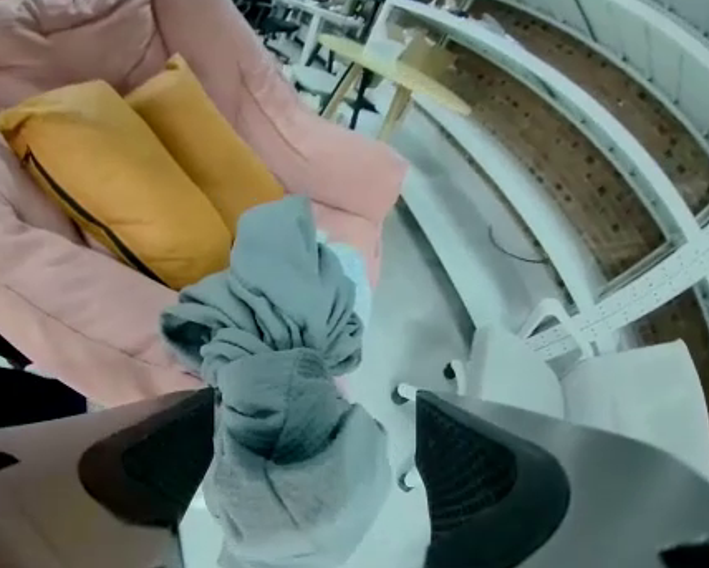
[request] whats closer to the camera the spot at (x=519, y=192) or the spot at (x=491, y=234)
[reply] It looks like the spot at (x=519, y=192) is nearer.
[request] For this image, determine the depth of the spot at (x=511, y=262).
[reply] That's 1.49 metres.
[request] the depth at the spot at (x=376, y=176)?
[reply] Maybe 0.54 metres.
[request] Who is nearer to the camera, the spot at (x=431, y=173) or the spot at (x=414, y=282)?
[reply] That would be the spot at (x=414, y=282).
